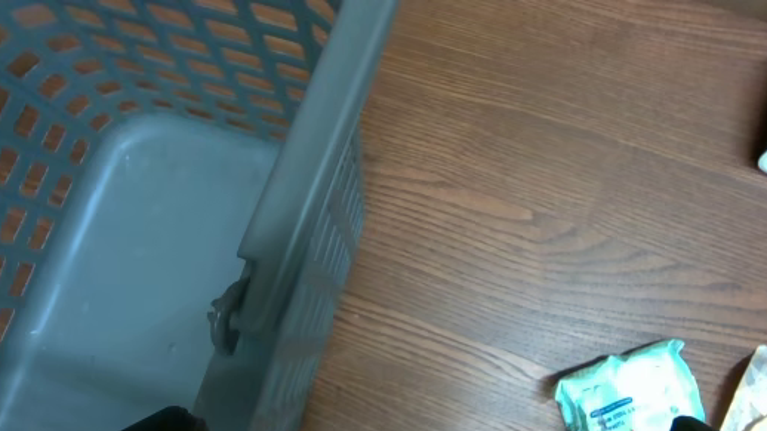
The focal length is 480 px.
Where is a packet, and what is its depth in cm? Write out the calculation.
Location: (624, 397)
Edge pixels: (566, 424), (695, 384)
Apparent span = sqrt((695 - 566)**2 + (424 - 384)**2) = 135 px
Actual span ~ 10.5 cm
Distance from the camera = focal length * actual span / apparent span = 480 * 10.5 / 135 = 37.3 cm
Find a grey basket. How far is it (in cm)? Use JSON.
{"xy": [139, 102], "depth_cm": 38.2}
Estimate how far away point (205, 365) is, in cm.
37.1
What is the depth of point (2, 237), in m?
0.340
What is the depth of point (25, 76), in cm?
31.6
